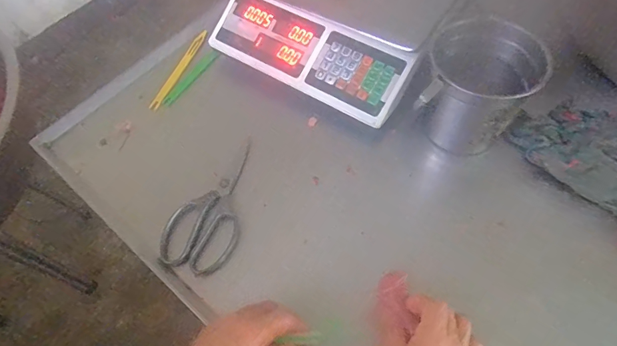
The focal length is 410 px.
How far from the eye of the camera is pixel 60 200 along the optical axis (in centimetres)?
132.6

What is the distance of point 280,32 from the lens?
0.634m

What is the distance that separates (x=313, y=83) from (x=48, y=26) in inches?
66.06

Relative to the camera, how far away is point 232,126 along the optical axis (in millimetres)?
683

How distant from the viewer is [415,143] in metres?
0.593

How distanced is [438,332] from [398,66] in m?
0.351

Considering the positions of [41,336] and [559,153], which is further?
[41,336]

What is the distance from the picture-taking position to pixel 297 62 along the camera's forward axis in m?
0.614

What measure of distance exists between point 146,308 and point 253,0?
102.5 centimetres

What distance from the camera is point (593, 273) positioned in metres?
0.477

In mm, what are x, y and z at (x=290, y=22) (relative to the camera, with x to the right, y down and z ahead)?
(-27, -233, 630)

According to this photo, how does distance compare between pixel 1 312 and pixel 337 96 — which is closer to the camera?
pixel 337 96

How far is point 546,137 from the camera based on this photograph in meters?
0.539

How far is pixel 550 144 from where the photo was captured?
53.3cm

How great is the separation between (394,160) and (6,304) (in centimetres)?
124.9

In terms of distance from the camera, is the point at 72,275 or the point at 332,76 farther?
the point at 72,275

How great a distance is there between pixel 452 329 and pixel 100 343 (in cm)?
119.1

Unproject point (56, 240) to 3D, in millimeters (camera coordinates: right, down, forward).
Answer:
(-825, 222, 1341)

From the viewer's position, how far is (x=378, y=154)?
59.4 cm

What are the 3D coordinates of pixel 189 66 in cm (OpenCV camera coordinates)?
(-19.8, -17.7, 67.9)

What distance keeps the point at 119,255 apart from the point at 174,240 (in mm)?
914
